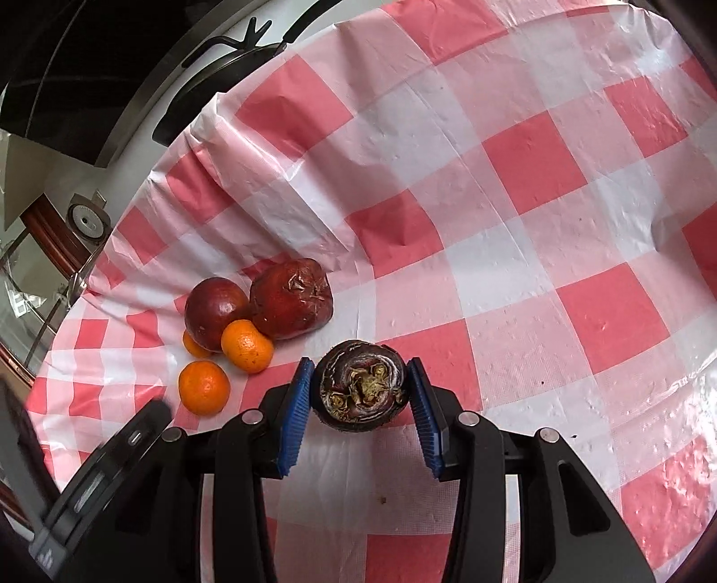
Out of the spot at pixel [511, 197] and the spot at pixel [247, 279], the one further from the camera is the spot at pixel [247, 279].
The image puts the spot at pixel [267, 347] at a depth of 19.1 cm.
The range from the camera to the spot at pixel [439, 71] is 11.0 cm.
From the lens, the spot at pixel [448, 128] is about 13.4 cm away.
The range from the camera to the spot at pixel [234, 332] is 18.4 cm.
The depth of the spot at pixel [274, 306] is 17.6 cm.
